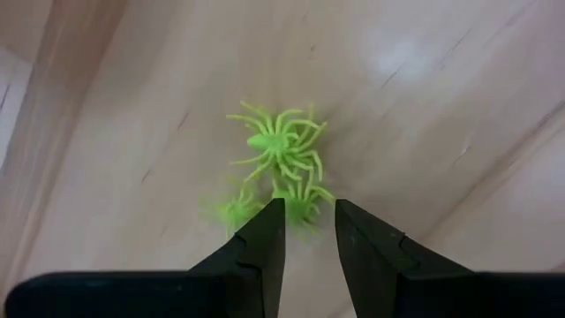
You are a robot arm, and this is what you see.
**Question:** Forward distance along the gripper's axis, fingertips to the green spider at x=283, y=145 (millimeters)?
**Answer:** approximately 5 millimetres

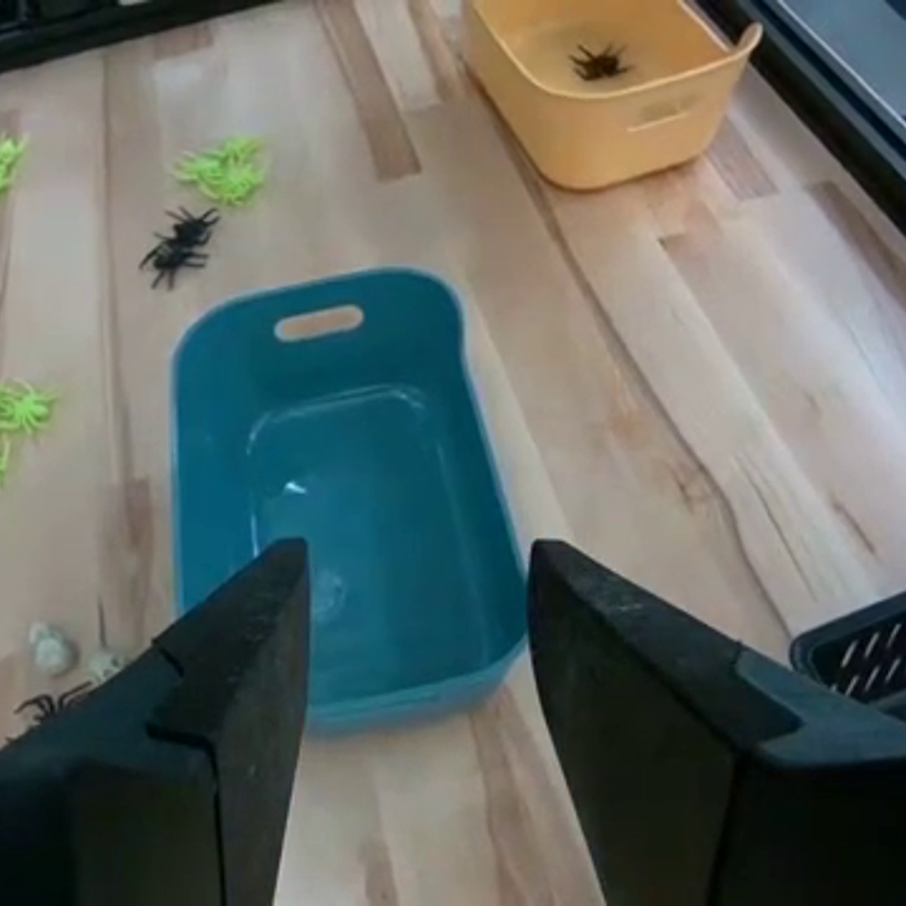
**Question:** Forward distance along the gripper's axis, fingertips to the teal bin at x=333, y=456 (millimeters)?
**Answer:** approximately 204 millimetres

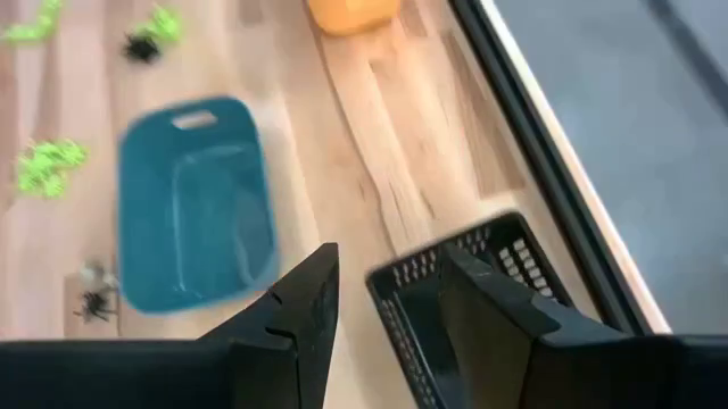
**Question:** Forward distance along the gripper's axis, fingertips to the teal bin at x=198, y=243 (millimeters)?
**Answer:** approximately 177 millimetres

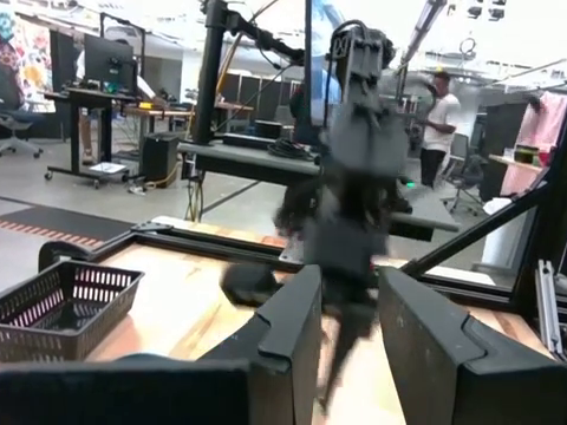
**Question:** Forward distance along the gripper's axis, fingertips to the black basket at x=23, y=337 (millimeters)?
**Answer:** approximately 205 millimetres

